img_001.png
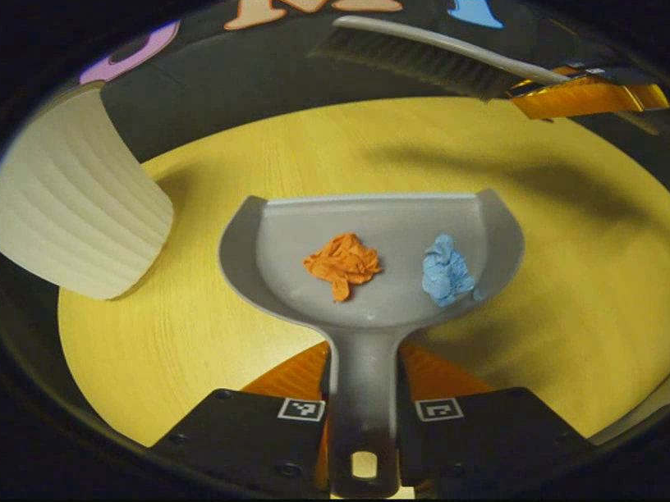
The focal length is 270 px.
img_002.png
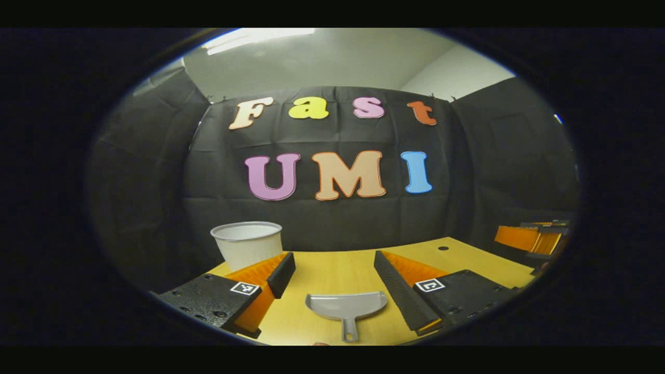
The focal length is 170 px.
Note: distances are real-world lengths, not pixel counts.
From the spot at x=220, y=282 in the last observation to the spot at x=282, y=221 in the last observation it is 58.8 cm.
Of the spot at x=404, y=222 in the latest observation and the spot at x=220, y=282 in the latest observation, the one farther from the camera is the spot at x=404, y=222 in the latest observation.
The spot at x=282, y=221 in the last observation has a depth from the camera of 63.3 cm.
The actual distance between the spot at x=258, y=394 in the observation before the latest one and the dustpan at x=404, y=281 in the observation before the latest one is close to 11.9 cm.
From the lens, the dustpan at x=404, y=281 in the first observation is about 16.3 cm away.
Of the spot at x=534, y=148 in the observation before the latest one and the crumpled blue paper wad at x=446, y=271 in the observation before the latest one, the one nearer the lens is the crumpled blue paper wad at x=446, y=271 in the observation before the latest one.
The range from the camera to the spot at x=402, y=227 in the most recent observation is 63.6 cm.
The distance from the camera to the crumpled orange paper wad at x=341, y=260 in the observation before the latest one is 17.2 cm.
